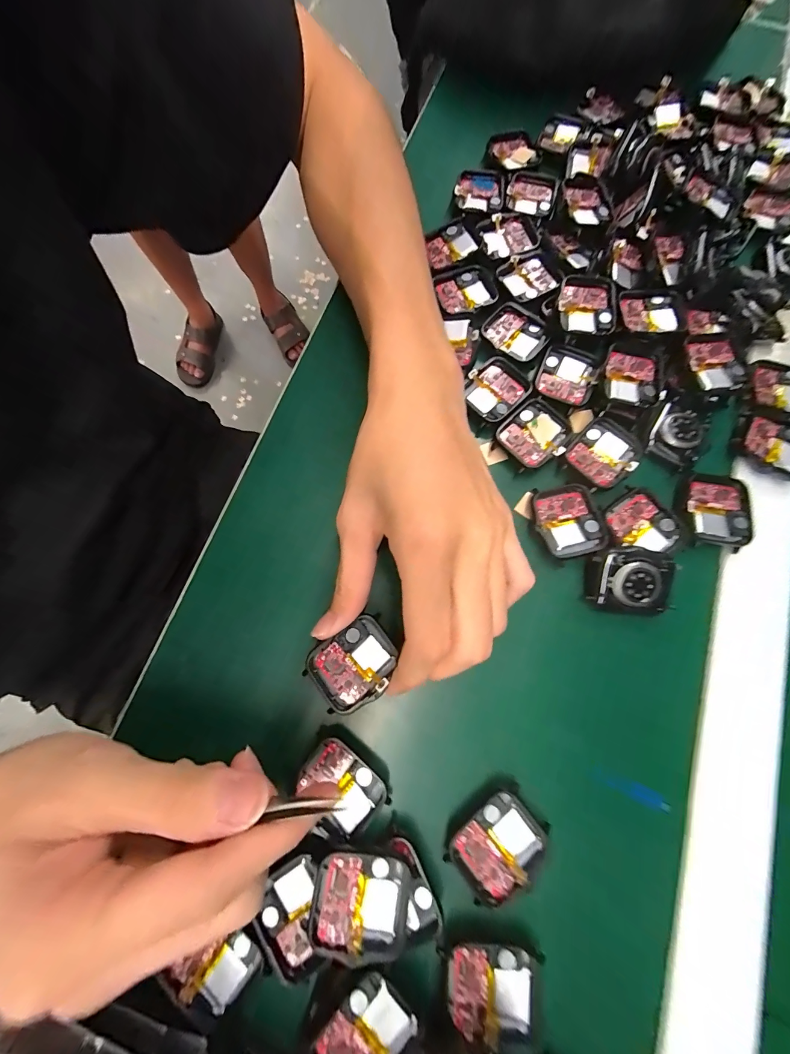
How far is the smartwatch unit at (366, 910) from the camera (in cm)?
15.7
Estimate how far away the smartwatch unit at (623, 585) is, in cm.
19.5
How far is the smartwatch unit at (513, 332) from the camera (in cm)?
23.8
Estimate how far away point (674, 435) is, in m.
0.22
